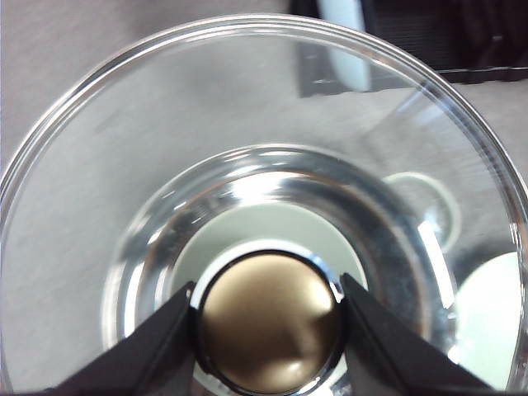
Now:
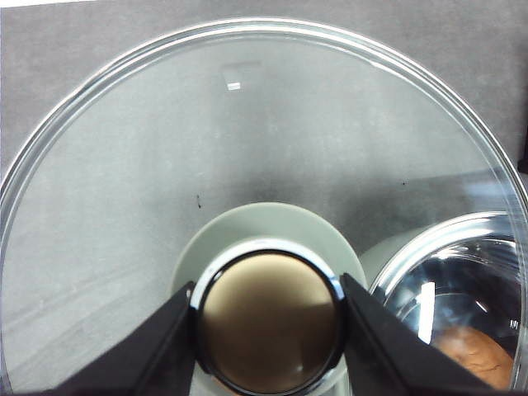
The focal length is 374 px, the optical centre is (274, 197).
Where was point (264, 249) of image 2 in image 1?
moved
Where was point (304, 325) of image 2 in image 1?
moved
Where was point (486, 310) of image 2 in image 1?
hidden
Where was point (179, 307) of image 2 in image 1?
on the gripper
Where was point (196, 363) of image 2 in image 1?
on the gripper
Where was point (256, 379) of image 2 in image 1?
moved
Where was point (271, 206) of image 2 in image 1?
moved
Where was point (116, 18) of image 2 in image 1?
out of view
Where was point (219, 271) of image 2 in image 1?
moved
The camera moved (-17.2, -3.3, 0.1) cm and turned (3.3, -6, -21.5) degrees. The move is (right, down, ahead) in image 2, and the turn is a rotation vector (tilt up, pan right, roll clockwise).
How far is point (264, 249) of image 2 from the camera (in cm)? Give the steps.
In image 1: it moved, so can't triangulate
Estimated depth ≈ 10.8 cm
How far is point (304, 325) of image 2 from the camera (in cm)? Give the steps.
In image 1: it moved, so can't triangulate
Estimated depth ≈ 10.3 cm
